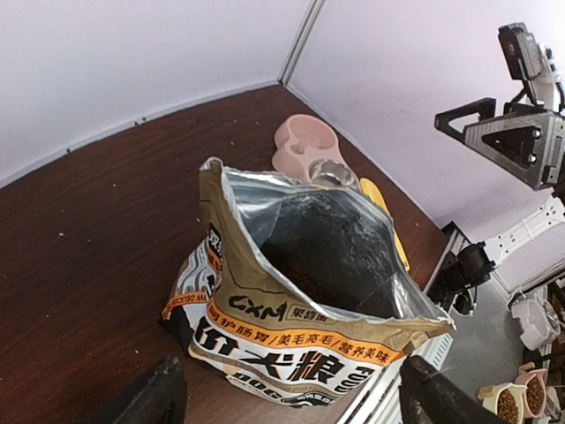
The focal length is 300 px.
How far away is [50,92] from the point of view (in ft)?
1.262

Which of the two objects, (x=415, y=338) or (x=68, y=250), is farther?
(x=68, y=250)

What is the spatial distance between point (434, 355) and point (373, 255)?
455 mm

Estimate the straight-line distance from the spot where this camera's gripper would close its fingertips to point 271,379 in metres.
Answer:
0.168

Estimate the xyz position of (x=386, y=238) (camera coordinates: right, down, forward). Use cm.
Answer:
(7.3, 1.4, 21.9)

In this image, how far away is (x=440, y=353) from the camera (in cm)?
53.1

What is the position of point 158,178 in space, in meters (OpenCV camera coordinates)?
(-0.255, -0.081, 0.534)

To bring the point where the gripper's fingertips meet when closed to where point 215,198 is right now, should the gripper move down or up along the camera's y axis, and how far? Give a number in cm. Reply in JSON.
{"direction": "up", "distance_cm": 6.7}

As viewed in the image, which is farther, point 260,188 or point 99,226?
point 99,226

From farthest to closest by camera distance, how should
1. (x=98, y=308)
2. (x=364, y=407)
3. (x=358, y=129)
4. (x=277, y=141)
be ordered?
(x=358, y=129) > (x=277, y=141) > (x=364, y=407) > (x=98, y=308)

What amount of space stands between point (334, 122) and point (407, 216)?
38.2cm

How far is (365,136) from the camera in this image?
85.2cm

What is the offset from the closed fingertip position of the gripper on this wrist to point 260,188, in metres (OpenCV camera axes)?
(-0.022, -0.076, 0.121)

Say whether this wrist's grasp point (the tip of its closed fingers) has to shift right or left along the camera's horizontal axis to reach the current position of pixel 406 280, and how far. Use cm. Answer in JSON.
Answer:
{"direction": "right", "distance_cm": 8.9}

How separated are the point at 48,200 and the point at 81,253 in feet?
0.445

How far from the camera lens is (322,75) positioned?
33.08 inches

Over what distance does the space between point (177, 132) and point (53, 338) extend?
0.488m

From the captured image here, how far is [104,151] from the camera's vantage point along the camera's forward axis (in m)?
0.522

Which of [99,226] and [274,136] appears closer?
[99,226]

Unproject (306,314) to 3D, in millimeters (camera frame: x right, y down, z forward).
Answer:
(11, 63, 196)

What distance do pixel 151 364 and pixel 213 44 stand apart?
0.673 m

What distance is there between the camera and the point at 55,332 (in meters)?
0.321

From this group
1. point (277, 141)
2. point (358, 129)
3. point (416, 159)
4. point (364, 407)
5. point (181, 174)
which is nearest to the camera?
point (364, 407)

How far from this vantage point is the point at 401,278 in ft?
0.711

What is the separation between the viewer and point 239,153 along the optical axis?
647 millimetres

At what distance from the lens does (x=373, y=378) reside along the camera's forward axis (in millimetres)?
461

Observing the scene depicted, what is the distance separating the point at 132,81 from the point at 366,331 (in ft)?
2.060
